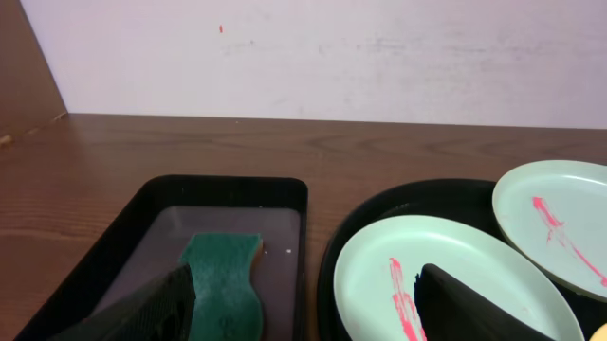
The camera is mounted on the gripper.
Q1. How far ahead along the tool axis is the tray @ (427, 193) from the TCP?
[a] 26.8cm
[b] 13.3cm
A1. a

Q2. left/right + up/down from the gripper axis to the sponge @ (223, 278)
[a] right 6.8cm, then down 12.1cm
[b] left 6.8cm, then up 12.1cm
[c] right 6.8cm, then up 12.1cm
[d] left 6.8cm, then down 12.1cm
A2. d

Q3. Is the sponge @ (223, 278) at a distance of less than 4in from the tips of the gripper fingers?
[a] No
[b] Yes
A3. a

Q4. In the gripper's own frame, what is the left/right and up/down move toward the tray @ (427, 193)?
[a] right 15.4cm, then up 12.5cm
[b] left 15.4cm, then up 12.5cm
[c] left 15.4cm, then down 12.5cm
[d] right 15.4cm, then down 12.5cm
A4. d

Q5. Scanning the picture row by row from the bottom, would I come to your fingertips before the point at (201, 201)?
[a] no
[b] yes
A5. b

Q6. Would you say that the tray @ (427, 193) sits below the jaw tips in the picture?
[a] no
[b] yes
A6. a

